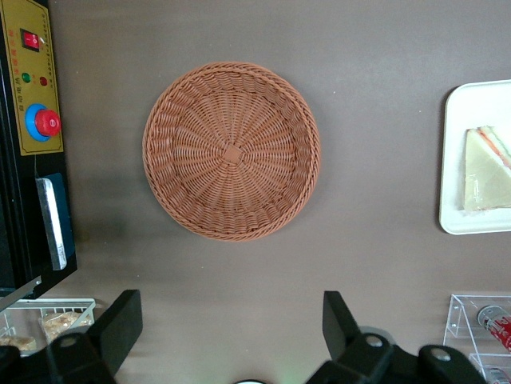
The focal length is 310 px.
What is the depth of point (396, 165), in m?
0.55
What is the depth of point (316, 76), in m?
0.52
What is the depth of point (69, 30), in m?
0.52
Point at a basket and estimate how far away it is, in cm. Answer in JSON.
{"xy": [231, 148], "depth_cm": 54.1}
